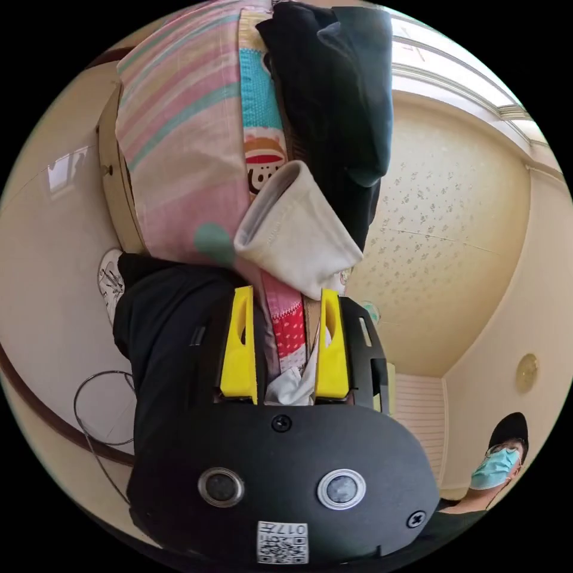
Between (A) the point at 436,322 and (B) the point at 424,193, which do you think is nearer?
(B) the point at 424,193

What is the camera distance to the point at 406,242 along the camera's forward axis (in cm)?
147.2

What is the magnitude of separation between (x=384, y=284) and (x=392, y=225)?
71.9 cm

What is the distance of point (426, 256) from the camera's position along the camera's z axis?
145.0 centimetres

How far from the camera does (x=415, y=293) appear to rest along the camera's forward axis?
5.734 feet

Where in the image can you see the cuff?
(295, 235)

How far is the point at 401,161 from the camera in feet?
3.353

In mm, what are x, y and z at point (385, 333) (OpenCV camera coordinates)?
(1467, 619, 2284)

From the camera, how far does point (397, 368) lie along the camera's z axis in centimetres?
262.4

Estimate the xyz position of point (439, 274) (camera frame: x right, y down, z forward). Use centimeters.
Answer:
(172.8, -21.0, 147.6)

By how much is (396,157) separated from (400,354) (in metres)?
2.822

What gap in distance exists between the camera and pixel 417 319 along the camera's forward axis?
6.313 feet

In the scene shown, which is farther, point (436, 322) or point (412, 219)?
point (436, 322)

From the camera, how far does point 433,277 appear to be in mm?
1535

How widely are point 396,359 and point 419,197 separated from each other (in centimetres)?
256.3

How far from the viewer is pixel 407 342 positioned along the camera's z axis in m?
2.222

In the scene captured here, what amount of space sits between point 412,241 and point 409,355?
78.75 inches
